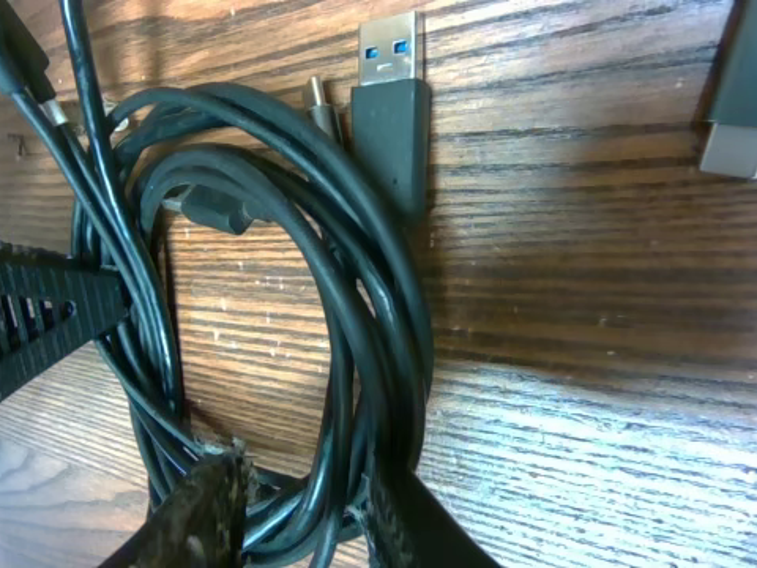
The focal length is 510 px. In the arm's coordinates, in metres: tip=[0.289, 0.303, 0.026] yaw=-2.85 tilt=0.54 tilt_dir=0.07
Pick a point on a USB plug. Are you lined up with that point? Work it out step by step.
USB plug: at (391, 92)
Going straight down, the gripper lands at: (341, 437)
Gap right in the picture ≈ -0.001 m
Gap up in the picture ≈ 0.066 m
Picture right, in the arm's axes = (cos(yaw), sin(yaw)) = (cos(-2.85), sin(-2.85)) = (-0.958, -0.287)
Picture up, in the arm's axes = (-sin(yaw), cos(yaw)) = (0.287, -0.958)
Move = gap right × picture right + gap up × picture up = -0.001 × (-0.958, -0.287) + 0.066 × (0.287, -0.958) = (0.020, -0.063) m
Goal = tip + move = (0.289, 0.303) + (0.020, -0.063) = (0.309, 0.240) m
Length of the move = √(0.020² + (-0.063)²) = 0.066 m
Lined up (within 0.02 m)? 0.066 ≥ 0.02, so no
